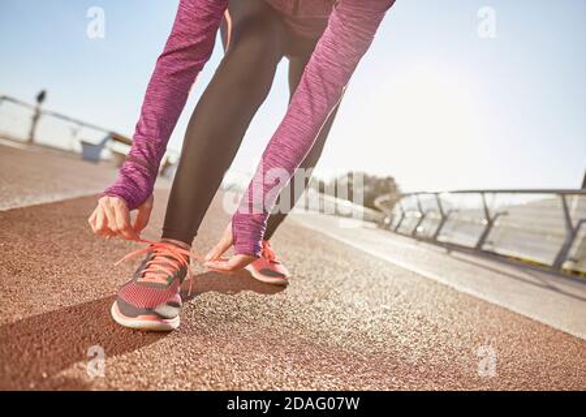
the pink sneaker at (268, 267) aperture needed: 0.3ft.
